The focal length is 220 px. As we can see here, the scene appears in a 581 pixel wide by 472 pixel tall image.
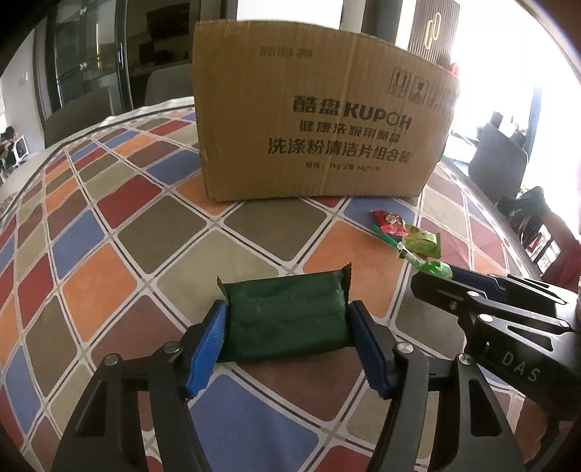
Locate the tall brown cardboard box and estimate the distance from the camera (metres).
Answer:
[320, 120], 0.142 metres

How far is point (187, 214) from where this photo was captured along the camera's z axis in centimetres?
18.2

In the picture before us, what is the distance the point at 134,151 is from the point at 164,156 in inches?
3.00

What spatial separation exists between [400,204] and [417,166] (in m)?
0.05

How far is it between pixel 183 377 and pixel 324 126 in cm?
17.1

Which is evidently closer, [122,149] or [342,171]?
[342,171]

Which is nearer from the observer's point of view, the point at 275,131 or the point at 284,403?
the point at 284,403

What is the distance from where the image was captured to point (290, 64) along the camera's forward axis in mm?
106

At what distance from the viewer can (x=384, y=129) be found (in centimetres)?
15.2

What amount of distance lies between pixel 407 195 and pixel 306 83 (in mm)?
166

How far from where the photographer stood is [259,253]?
0.532 feet

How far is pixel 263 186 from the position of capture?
182mm

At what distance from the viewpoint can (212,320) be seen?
9.5 centimetres

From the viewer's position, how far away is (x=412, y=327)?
13.2 centimetres

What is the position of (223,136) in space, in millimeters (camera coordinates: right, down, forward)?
(-45, -78, 139)

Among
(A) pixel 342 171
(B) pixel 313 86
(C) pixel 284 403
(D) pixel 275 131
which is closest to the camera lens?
(C) pixel 284 403

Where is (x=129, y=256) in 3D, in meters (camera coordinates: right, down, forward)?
(-0.128, 0.007, 0.148)

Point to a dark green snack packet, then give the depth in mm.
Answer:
[286,320], 116 mm

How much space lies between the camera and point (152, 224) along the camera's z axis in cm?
17.1
